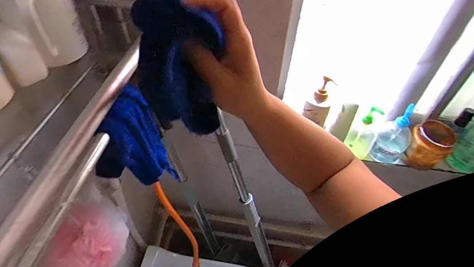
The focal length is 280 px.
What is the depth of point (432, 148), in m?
0.718
